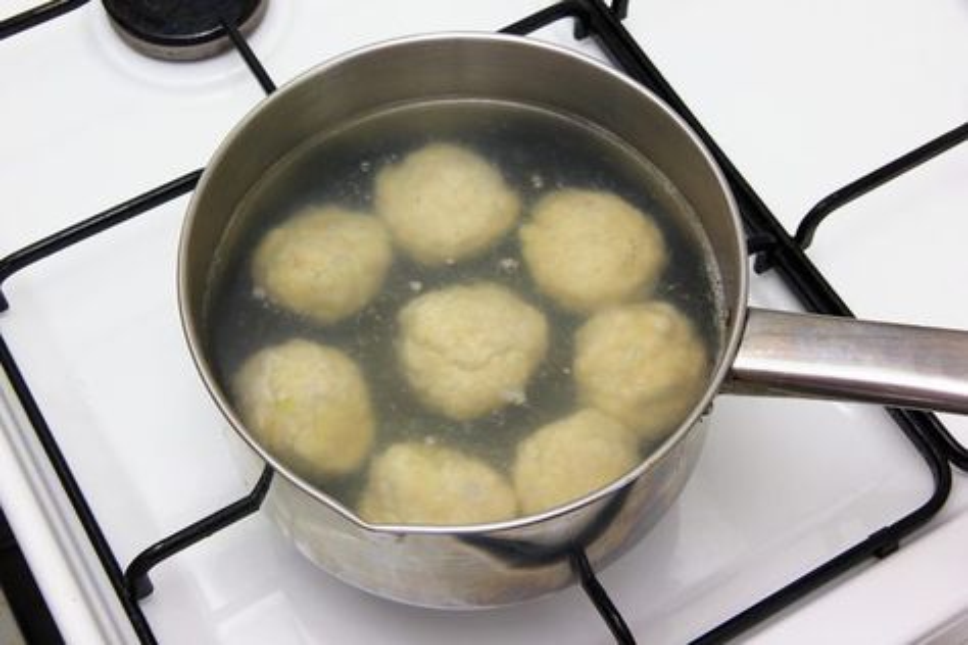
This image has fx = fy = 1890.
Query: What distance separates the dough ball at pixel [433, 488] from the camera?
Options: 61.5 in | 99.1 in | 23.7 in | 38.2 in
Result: 23.7 in
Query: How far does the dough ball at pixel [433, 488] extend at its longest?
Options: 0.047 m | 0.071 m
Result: 0.047 m
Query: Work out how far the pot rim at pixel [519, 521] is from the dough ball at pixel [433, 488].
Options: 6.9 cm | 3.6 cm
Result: 6.9 cm
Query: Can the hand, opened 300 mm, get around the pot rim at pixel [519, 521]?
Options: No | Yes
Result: Yes
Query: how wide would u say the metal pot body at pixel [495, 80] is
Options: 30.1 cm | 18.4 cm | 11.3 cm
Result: 18.4 cm
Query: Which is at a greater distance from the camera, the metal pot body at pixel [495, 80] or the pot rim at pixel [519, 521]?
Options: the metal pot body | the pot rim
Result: the metal pot body
